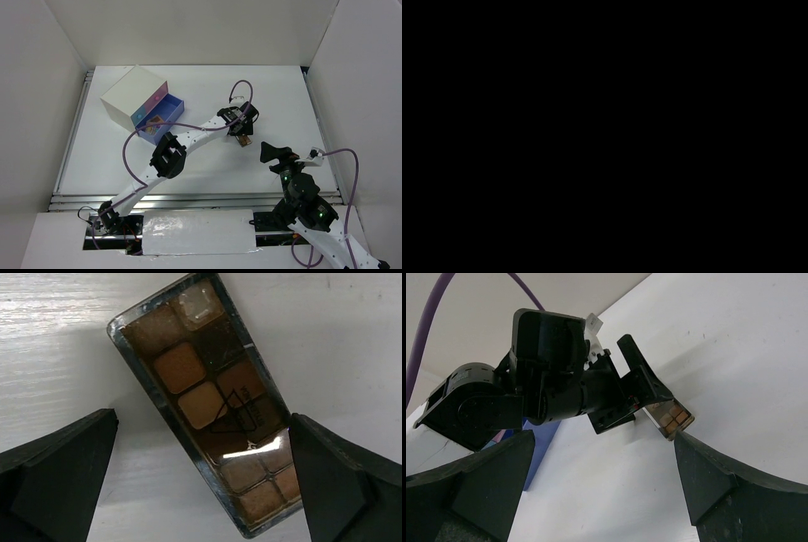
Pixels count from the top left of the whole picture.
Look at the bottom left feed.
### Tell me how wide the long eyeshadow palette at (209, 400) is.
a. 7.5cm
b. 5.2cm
b

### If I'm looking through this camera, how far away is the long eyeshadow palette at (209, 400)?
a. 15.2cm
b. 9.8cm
a

